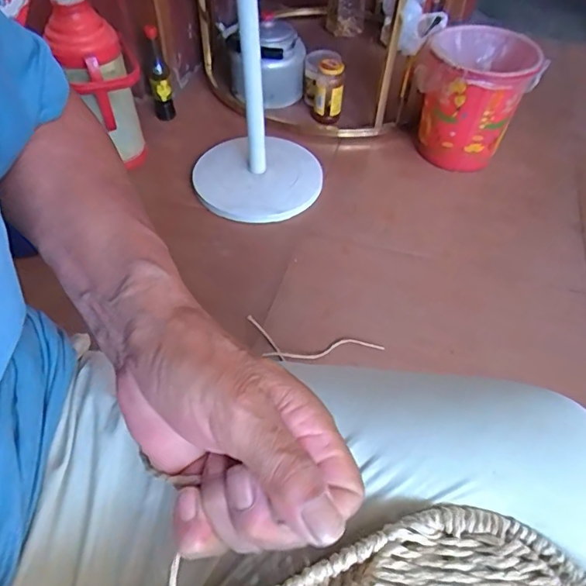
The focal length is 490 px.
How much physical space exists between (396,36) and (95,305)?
1.073 metres

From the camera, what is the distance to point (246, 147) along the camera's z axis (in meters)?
1.162

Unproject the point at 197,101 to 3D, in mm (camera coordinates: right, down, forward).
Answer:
(-266, -531, 1375)

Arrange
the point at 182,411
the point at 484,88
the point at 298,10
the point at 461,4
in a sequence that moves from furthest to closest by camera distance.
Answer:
the point at 298,10 → the point at 461,4 → the point at 484,88 → the point at 182,411

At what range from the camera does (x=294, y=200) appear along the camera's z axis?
3.569 feet

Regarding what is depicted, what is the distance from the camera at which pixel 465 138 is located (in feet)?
3.781

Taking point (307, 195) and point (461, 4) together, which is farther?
point (461, 4)

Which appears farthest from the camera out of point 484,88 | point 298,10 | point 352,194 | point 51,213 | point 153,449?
point 298,10

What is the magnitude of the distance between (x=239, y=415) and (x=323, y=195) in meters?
0.970

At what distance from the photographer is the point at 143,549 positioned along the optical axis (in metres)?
0.282

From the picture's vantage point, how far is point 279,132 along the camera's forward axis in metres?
1.305

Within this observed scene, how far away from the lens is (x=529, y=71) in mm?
1030

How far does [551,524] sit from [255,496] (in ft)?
0.533

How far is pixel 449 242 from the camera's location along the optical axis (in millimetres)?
1088

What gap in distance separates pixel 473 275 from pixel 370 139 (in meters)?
0.507

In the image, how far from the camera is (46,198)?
293 millimetres

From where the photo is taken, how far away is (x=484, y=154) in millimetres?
1134

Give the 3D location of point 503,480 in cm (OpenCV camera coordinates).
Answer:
(11.3, 10.1, 26.6)

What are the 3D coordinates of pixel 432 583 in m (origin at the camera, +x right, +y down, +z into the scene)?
(0.068, 0.142, 0.241)

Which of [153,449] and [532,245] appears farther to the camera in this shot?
[532,245]

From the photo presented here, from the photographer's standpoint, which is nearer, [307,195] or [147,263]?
[147,263]

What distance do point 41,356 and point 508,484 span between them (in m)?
0.300

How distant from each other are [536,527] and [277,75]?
50.00 inches
